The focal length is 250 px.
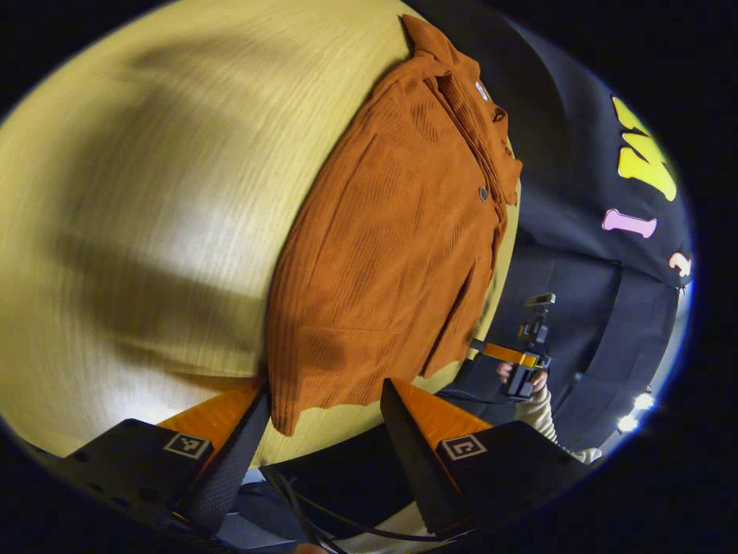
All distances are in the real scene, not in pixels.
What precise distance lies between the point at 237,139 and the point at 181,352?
126 millimetres

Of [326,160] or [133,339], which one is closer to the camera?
[133,339]

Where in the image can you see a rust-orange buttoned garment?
(395,240)

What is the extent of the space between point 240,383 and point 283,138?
0.549ft

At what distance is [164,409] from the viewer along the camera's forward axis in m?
0.09

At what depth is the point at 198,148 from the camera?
3.00 inches

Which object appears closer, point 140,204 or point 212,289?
point 140,204

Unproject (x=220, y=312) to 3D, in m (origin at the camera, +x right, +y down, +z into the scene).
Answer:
(-0.076, 0.021, 0.112)

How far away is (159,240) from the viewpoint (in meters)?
0.08

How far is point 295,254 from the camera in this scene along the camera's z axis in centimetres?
13.0

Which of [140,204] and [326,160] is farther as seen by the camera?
[326,160]

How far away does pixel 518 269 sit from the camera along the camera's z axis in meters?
0.88

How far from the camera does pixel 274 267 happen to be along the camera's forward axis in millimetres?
129

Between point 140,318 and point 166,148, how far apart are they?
8.9 centimetres

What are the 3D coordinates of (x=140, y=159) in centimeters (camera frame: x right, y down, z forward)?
(-8.9, -5.7, 5.8)

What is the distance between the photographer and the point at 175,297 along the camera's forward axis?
90 mm

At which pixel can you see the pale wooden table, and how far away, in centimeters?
(129, 231), 6.5 centimeters

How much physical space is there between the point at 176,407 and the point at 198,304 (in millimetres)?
84

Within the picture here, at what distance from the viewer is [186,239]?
0.09 m
